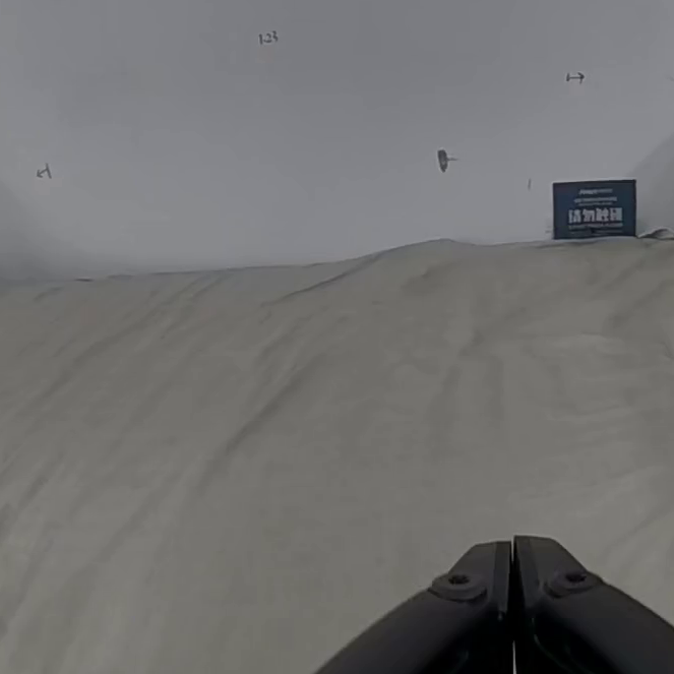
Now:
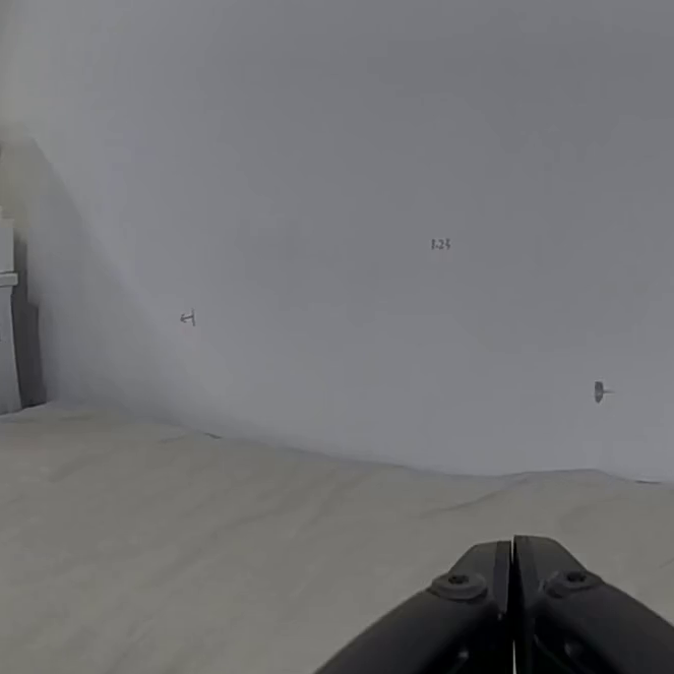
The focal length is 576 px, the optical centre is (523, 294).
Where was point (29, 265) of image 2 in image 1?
out of view
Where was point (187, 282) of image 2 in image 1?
[31, 141]
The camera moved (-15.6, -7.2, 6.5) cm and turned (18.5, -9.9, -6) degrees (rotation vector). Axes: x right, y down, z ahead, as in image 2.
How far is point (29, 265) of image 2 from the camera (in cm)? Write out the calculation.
In image 1: out of view, so can't triangulate
Estimated depth: about 127.0 cm
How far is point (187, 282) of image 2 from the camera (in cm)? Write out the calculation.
In image 1: (31, 141)
Lens distortion: too large to triangulate
Estimated depth: about 120.8 cm
